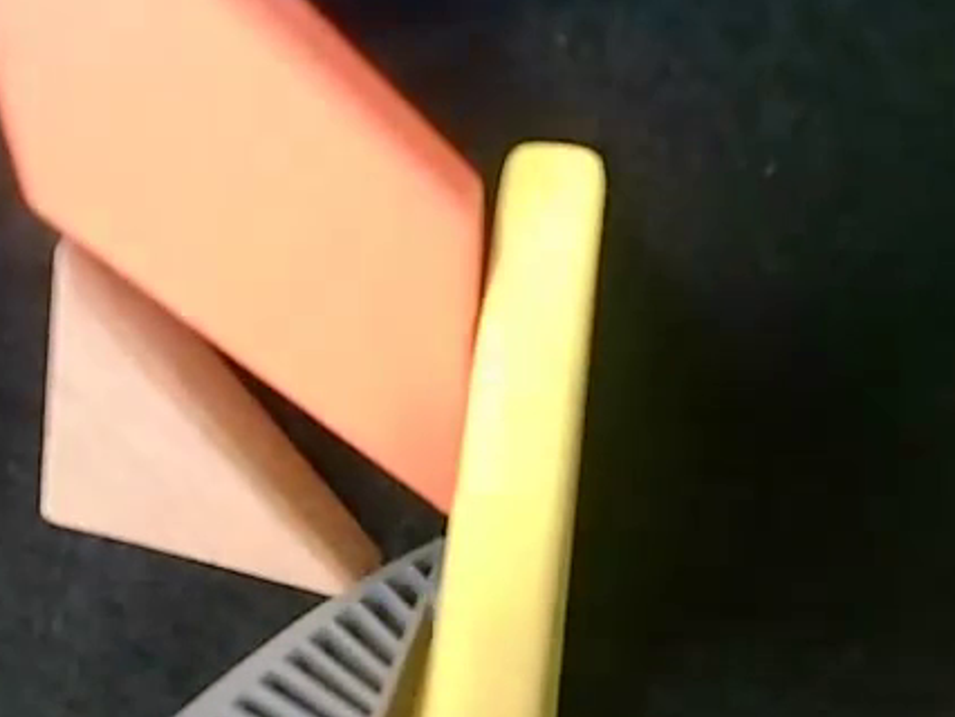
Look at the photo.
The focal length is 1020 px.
Prompt: Picture the camera frozen in place: which way must the orange parallelogram move to reach the horizontal centre of the image?
[a] left
[b] right
Response: b

Prompt: The location of the orange parallelogram at pixel (207,178): how do I move the tan wooden triangle at pixel (160,458) there, using the camera's left/right, up/down and forward/back?
[a] right 0.5 inches, up 0.9 inches, back 0.9 inches
[b] right 0.5 inches, down 0.9 inches, back 0.9 inches
Response: a

